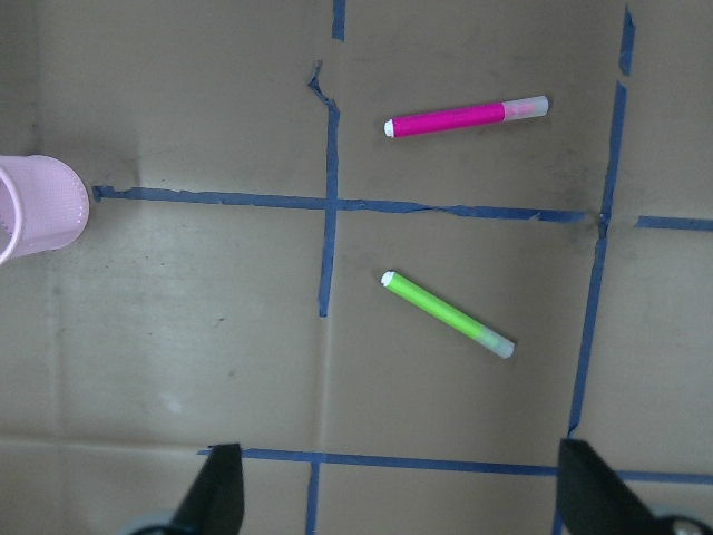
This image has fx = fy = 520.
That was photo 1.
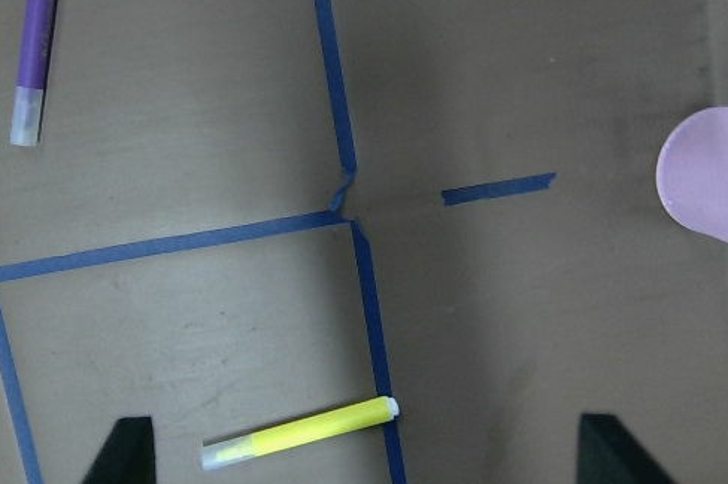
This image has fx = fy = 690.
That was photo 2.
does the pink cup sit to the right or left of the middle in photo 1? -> left
